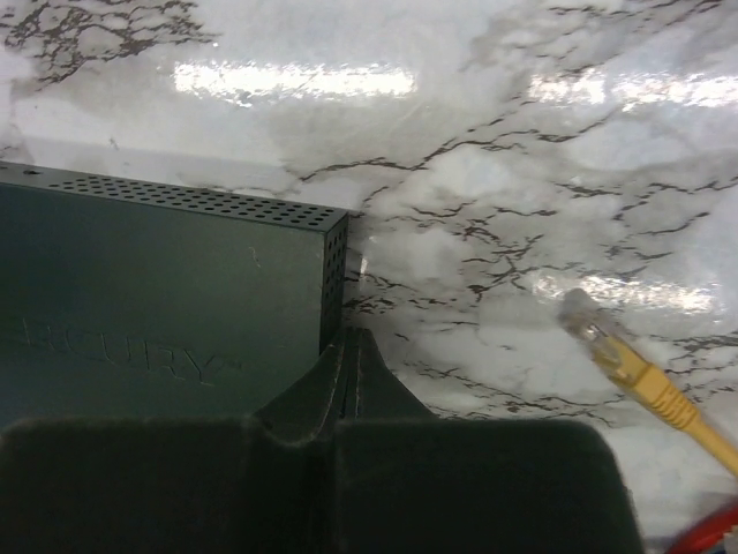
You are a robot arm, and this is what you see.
- How far away from the viewer does the spot at x=450, y=286 sit? [centimetres] Answer in JSON.
- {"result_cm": 13.9}
- Depth of the spot at x=679, y=300 from the viewer? [centimetres] Answer in JSON.
- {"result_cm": 12.7}
- What depth does the camera see the spot at x=640, y=518 at? [centimetres] Answer in JSON.
- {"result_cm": 15.6}
